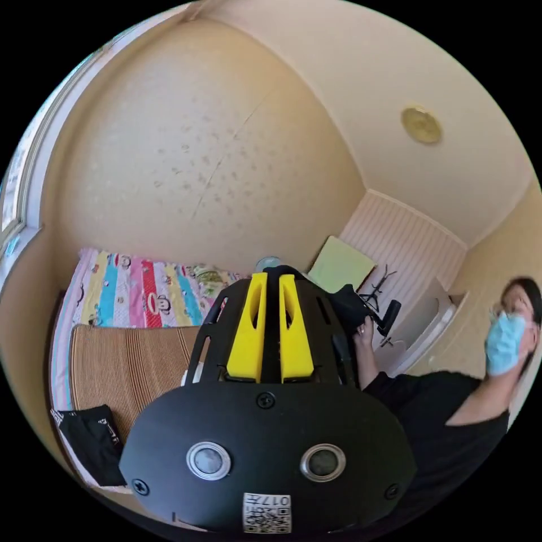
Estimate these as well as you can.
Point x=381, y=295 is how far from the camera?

Point x=381, y=295 sits about 248.2 cm away.

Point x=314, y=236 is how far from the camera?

Point x=314, y=236 sits about 267.6 cm away.

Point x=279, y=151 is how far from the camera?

Point x=279, y=151 sits about 143.3 cm away.

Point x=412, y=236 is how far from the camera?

Point x=412, y=236 sits about 219.6 cm away.

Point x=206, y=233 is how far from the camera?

Point x=206, y=233 sits about 157.6 cm away.

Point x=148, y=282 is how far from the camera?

Point x=148, y=282 sits about 110.7 cm away.

